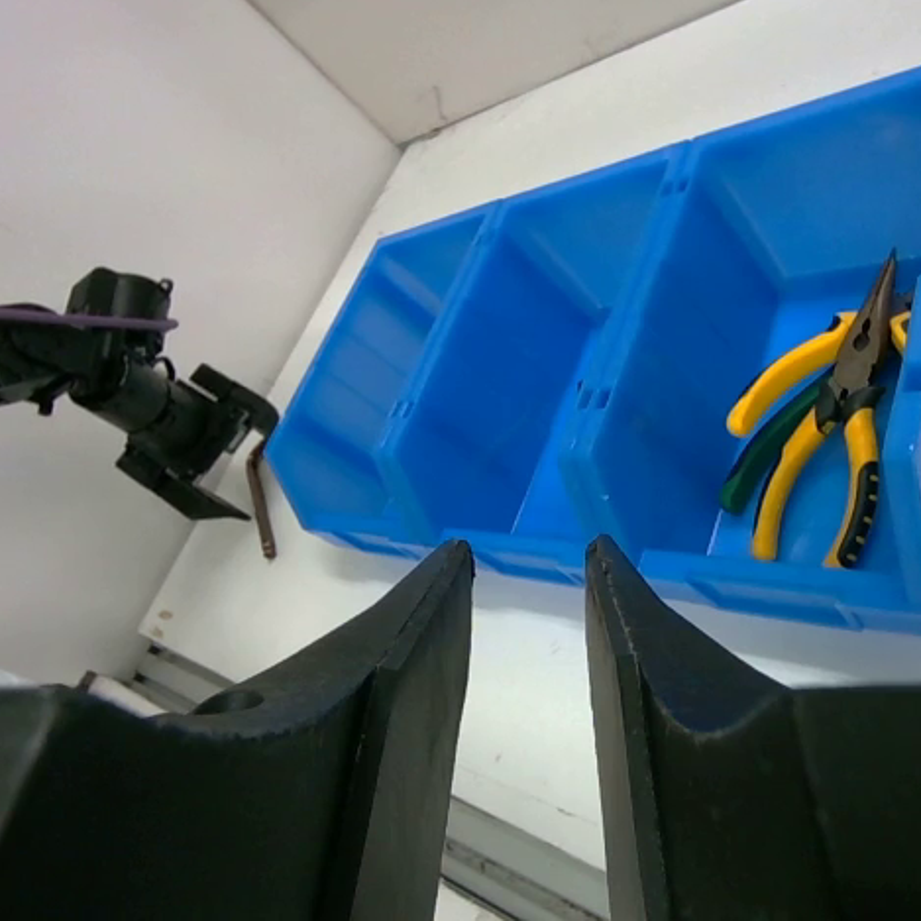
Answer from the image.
Input: Give the lateral move that would center the gripper on the blue tray at column 713, row 215. In inches, please.
Output: 3.7 to the right
Input: By how much should the gripper move forward to bring its tips level with the blue tray at column 713, row 215? In inches, please. Number only.
Output: 11.5
